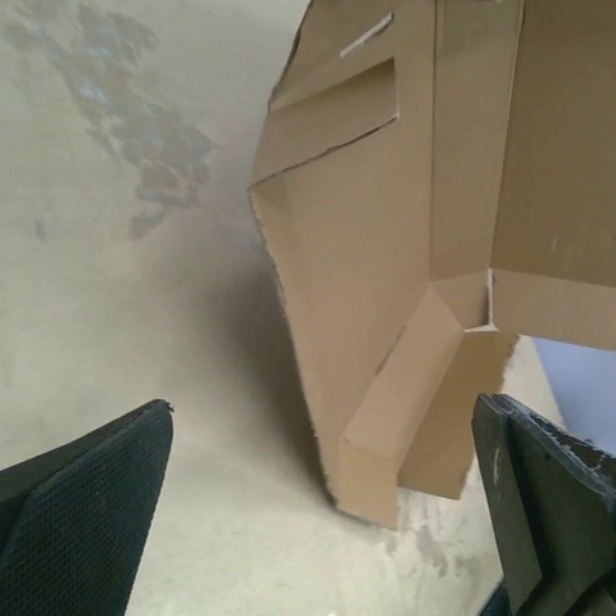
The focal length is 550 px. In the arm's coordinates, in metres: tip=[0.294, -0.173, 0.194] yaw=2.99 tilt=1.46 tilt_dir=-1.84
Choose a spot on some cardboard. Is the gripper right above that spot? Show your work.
Cardboard: at (542, 173)
Going straight down, the gripper lands at: (53, 509)
Error right in the picture ≈ 0.213 m
Error up in the picture ≈ 0.253 m
Picture right, in the arm's axes = (cos(yaw), sin(yaw)) = (cos(2.99), sin(2.99)) = (-0.989, 0.151)
Picture up, in the arm's axes = (-sin(yaw), cos(yaw)) = (-0.151, -0.989)
Move = error right × picture right + error up × picture up = 0.213 × (-0.989, 0.151) + 0.253 × (-0.151, -0.989) = (-0.249, -0.218) m
Target = tip + move = (0.294, -0.173) + (-0.249, -0.218) = (0.045, -0.391) m
Length of the move = √((-0.249)² + (-0.218)²) = 0.331 m
Lined up (within 0.02 m)? 0.331 ≥ 0.02, so no
